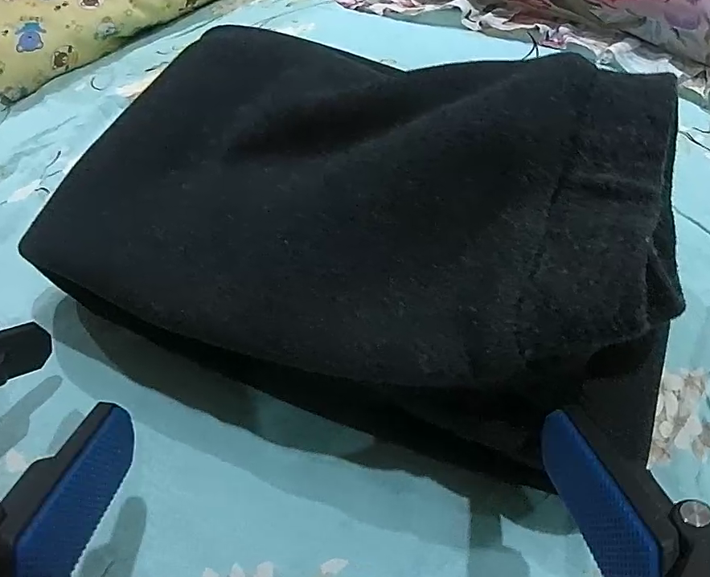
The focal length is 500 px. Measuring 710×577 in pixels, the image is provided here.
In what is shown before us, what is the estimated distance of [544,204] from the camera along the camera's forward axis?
4.97 inches

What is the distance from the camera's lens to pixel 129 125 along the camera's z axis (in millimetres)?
191

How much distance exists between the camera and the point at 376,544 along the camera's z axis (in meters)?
0.135

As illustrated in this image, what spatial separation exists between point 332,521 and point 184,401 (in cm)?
7.1

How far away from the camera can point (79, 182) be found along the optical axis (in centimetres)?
18.4

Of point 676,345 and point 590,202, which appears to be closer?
point 590,202

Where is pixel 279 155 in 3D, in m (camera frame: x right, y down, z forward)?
(-0.027, -0.048, 0.173)

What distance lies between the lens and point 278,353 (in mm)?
135

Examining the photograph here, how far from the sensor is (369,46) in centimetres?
33.8

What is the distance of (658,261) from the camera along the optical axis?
3.94 inches

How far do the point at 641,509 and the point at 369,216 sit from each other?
0.102 m

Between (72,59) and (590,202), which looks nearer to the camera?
(590,202)

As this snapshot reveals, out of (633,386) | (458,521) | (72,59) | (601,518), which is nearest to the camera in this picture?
(601,518)

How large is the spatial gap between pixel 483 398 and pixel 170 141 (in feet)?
0.503

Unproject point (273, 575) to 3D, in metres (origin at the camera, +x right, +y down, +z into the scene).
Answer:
(-0.024, 0.087, 0.129)

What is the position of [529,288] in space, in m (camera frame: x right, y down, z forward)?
(0.041, 0.000, 0.112)

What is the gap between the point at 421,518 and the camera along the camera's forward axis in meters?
0.138

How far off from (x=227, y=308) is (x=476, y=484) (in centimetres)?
9.4

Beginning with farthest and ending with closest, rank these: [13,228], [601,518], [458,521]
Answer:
[13,228]
[458,521]
[601,518]

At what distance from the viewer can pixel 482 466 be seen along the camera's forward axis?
0.146 metres

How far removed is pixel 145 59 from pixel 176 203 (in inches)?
12.13

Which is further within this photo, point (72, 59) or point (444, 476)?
point (72, 59)

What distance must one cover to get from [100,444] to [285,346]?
5.7cm
